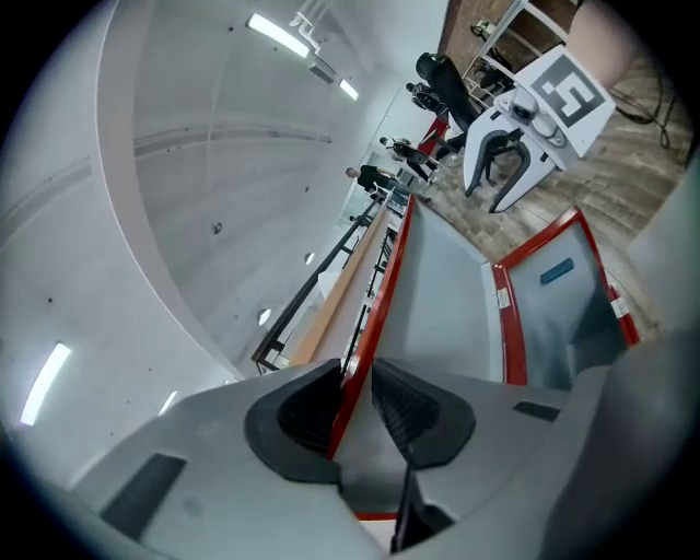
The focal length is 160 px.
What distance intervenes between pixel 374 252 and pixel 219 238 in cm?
407.5

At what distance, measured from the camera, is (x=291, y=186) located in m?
4.63

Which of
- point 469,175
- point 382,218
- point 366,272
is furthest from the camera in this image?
point 382,218

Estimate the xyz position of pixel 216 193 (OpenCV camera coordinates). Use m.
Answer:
(-2.603, -1.601, 2.379)

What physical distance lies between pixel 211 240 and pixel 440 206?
14.711 ft

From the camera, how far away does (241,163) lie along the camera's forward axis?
251.2 centimetres

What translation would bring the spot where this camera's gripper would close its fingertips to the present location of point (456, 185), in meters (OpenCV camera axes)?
(1.543, -1.452, 1.964)

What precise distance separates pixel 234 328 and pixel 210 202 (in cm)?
458.6

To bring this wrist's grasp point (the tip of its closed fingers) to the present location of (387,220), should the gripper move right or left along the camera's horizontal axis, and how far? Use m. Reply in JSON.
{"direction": "right", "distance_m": 0.177}

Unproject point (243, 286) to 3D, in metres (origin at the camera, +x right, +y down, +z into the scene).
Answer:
(-3.581, 0.271, 4.771)

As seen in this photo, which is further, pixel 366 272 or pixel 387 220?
pixel 387 220

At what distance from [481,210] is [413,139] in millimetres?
5067

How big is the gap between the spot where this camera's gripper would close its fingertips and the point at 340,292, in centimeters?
22.6

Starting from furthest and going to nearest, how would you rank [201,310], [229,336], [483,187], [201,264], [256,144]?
[229,336] > [201,310] > [201,264] > [256,144] > [483,187]

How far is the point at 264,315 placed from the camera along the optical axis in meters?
4.23

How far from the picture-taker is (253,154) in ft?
8.66

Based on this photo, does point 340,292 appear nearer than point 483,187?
Yes

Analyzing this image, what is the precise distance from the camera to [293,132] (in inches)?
116.99

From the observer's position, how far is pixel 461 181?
1.99 meters

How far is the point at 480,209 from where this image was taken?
126.0 cm

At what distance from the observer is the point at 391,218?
3.122ft

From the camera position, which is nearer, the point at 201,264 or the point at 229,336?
the point at 201,264

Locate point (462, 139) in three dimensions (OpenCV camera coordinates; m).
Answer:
(0.964, -1.236, 1.055)

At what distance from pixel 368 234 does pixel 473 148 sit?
452mm

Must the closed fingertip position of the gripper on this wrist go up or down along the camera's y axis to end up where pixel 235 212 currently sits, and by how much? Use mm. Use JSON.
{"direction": "up", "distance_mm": 1540}

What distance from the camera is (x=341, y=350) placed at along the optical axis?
10.57 inches

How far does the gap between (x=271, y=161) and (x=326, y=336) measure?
15.079 feet
